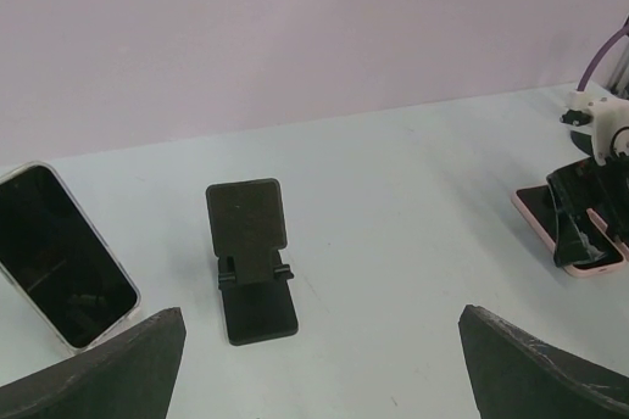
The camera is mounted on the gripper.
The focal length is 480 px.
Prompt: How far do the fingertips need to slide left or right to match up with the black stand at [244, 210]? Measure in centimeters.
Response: left: 7.3

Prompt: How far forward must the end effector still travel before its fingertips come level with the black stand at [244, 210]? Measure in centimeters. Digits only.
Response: 22.3

